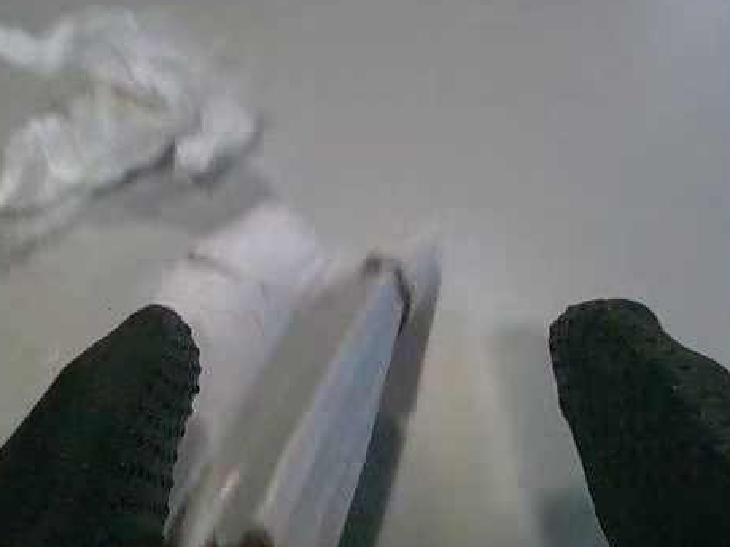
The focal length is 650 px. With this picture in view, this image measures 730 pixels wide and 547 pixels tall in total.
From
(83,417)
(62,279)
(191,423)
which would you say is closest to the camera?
(83,417)

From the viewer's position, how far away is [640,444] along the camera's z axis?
0.258 ft

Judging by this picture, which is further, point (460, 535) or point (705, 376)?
point (460, 535)

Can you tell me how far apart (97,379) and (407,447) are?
69mm

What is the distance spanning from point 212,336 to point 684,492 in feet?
0.269

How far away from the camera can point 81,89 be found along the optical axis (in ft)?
0.565

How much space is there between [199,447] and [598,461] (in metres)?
0.060

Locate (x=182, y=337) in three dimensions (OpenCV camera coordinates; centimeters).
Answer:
(-2.6, 0.9, 9.1)

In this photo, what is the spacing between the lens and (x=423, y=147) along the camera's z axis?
0.616 feet

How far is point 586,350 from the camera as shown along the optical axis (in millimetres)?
92

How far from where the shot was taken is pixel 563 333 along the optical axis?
99 mm

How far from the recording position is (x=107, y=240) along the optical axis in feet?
0.557

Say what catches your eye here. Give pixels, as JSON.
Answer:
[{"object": "wrapper", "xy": [283, 380]}]

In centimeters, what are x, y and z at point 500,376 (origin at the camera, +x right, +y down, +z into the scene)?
(2.8, 2.1, 13.6)

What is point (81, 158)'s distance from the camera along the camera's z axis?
0.564ft

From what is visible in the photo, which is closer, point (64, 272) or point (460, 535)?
point (460, 535)

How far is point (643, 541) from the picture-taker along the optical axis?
0.255ft

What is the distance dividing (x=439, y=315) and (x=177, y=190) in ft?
0.271
